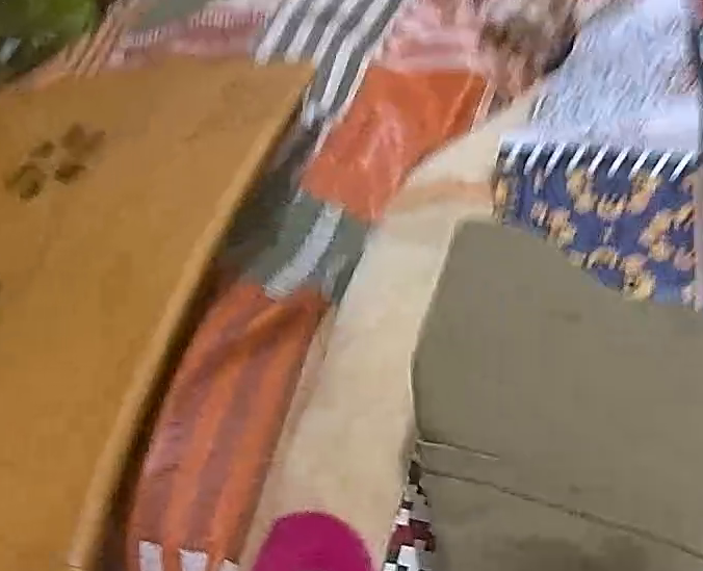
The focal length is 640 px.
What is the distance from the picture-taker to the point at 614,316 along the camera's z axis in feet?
0.532

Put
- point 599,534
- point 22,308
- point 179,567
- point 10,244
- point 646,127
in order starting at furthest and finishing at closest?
point 10,244 → point 22,308 → point 646,127 → point 179,567 → point 599,534

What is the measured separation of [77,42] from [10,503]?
1.920ft

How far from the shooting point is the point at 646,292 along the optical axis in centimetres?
22.8

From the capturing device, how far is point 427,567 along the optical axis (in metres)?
0.167

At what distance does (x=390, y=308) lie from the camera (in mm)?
262

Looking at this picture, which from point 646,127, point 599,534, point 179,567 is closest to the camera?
point 599,534

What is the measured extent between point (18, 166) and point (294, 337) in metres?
0.254

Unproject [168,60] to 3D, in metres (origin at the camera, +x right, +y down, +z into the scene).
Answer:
(-0.156, -0.186, 0.489)

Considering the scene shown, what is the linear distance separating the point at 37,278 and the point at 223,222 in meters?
0.111

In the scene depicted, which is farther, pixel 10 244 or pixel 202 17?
pixel 202 17

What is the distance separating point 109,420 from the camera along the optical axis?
26.0 cm

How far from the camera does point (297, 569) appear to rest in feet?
0.587

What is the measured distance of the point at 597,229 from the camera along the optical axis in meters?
0.257

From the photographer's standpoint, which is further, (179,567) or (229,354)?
(229,354)

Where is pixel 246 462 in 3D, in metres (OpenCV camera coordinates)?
(-0.050, 0.079, 0.287)

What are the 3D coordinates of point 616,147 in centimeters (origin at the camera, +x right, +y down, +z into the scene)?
(12.1, -7.0, 28.3)

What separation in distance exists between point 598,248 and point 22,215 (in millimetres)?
338

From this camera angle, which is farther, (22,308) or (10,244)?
(10,244)

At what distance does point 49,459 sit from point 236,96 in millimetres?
266

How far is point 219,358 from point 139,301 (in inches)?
2.04

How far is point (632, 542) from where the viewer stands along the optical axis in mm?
123

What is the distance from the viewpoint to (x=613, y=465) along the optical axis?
0.445 ft
